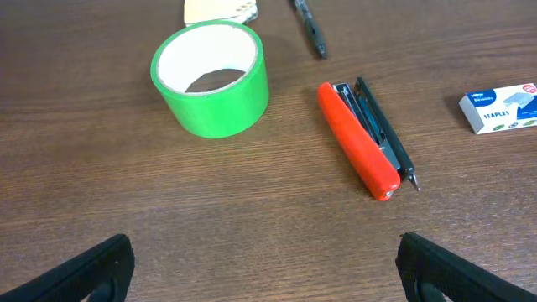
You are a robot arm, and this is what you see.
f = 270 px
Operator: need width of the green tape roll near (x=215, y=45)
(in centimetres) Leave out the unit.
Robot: 8.0
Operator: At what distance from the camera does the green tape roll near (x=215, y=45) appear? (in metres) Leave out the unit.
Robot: 0.246
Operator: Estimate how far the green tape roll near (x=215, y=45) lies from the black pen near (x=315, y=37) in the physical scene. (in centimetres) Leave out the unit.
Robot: 10.2
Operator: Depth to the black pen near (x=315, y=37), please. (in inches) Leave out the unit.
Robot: 10.8
